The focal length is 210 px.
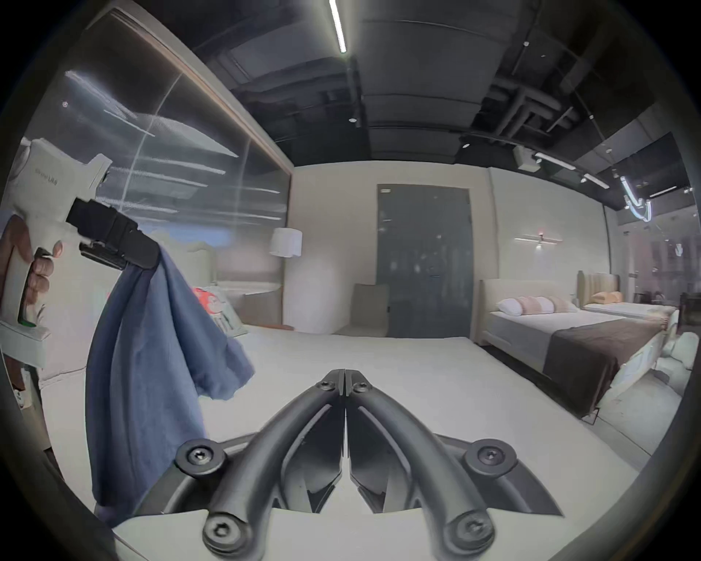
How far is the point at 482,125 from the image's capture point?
8.001 feet

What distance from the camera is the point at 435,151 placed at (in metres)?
2.492

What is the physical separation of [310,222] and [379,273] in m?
1.263

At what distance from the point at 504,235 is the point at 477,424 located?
3189 mm

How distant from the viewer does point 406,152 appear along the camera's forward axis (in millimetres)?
2660

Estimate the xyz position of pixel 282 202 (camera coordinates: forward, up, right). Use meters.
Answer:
(2.884, 1.197, -1.036)

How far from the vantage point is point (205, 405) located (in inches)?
16.65

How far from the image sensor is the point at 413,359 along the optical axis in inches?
35.71

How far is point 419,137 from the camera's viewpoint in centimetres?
224.1

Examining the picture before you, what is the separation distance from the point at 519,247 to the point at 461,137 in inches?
74.69

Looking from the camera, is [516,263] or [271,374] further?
[516,263]

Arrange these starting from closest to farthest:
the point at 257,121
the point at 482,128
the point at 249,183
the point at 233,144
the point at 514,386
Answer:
the point at 514,386 < the point at 233,144 < the point at 249,183 < the point at 482,128 < the point at 257,121

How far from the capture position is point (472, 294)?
2.700m

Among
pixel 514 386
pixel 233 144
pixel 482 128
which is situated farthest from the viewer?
pixel 482 128

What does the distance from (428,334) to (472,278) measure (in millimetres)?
1045

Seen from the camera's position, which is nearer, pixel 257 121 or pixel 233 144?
pixel 233 144

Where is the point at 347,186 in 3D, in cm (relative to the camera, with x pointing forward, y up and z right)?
(294.6, 144.9, -5.4)

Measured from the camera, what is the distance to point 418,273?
2809 mm

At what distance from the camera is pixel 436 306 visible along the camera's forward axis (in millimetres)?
2778

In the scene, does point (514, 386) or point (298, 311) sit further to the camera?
point (298, 311)

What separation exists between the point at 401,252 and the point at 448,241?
0.712 metres

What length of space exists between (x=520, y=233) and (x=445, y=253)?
1.420m

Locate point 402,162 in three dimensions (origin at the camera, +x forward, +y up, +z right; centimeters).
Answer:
(282.6, 185.0, 80.1)
